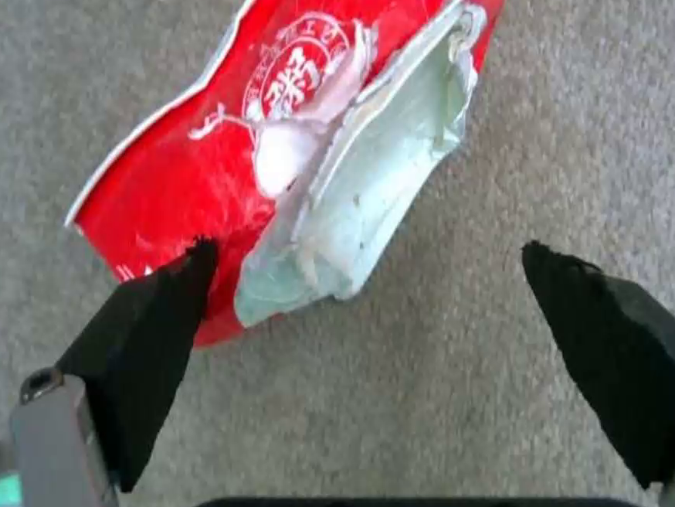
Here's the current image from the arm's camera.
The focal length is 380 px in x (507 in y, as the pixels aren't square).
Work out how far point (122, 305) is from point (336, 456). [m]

roughly 0.088 m

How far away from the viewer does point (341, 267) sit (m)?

roughly 0.129 m

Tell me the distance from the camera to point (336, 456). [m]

roughly 0.141 m

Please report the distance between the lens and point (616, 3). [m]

roughly 0.164 m

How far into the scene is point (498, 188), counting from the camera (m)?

roughly 0.154 m

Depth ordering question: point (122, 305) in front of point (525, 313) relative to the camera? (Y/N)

Y

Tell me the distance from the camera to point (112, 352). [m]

roughly 0.075 m

